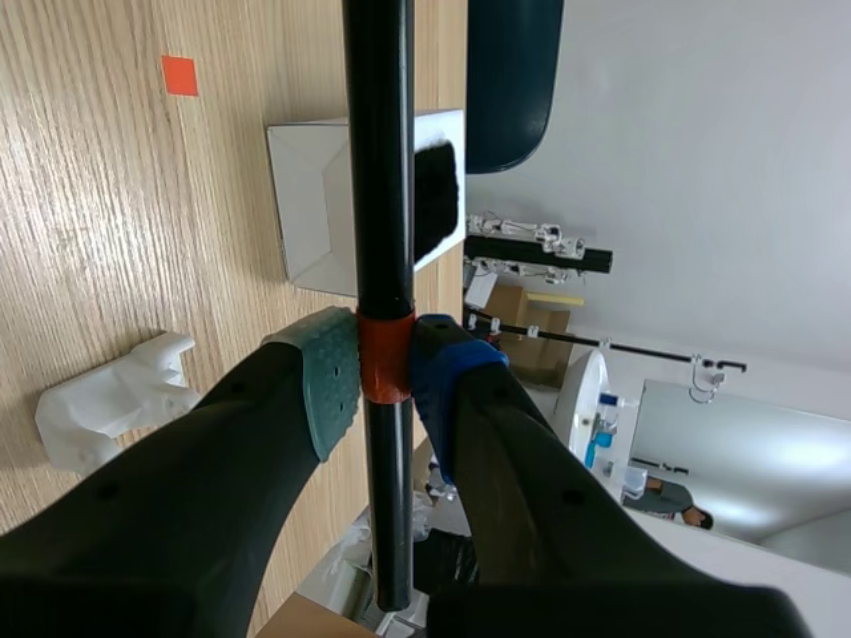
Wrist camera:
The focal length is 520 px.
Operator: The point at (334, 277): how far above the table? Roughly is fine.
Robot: Approximately 4 cm
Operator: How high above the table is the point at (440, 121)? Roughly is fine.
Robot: Approximately 8 cm
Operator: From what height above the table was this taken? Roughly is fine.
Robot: Approximately 27 cm
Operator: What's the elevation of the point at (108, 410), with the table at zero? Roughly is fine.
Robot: Approximately 2 cm
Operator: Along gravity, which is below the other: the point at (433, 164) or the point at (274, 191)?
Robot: The point at (274, 191)
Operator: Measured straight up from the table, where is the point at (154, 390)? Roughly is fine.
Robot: Approximately 3 cm
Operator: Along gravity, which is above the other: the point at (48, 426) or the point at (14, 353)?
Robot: The point at (48, 426)
